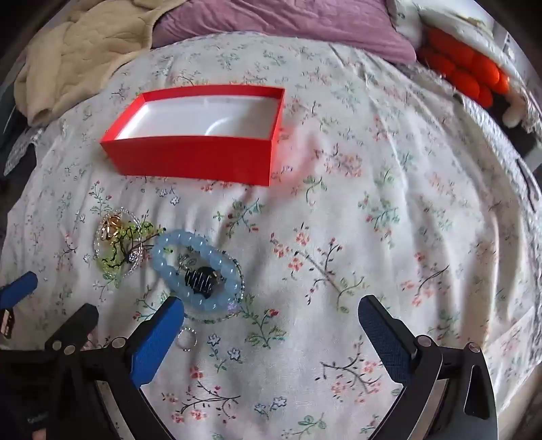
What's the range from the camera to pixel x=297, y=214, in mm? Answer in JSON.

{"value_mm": 173}

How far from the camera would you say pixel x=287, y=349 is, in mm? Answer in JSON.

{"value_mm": 131}

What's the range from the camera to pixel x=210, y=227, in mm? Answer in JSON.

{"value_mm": 170}

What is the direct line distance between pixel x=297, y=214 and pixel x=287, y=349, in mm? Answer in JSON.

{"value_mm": 107}

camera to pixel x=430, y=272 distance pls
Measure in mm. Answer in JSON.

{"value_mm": 153}

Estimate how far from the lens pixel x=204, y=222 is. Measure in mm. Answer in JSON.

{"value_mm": 171}

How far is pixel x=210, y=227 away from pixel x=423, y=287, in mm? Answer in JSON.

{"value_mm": 197}

